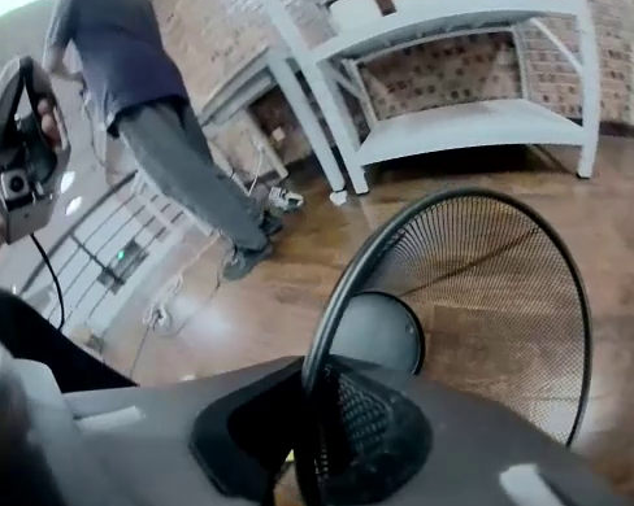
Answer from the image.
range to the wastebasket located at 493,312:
0.28 m.
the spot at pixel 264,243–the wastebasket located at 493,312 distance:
0.80 m.
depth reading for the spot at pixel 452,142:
0.52 m.
